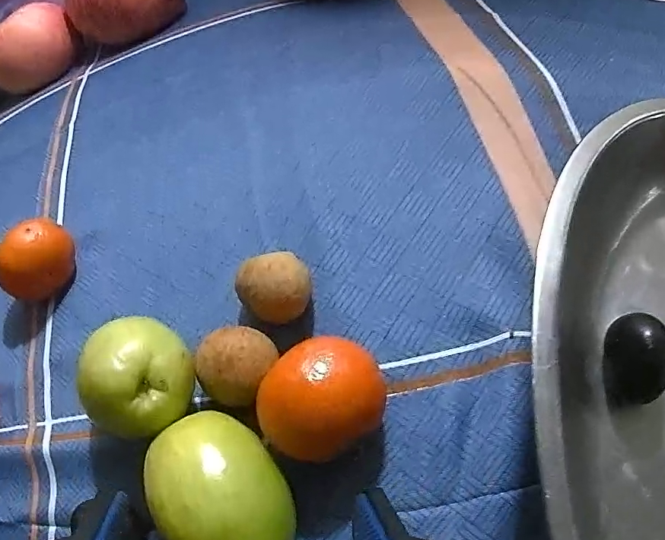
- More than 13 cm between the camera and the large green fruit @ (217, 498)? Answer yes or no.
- No.
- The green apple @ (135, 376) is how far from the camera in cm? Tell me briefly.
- 11.7 cm, roughly.
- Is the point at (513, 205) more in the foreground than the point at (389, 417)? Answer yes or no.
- No.
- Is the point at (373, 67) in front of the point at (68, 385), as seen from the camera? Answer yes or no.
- No.
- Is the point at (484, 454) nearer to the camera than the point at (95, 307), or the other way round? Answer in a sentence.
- The closer one is the point at (484, 454).
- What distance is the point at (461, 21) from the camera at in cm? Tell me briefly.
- Somewhere near 21.8 cm.
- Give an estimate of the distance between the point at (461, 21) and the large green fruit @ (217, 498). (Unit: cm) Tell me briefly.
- Looks like 24.5 cm.
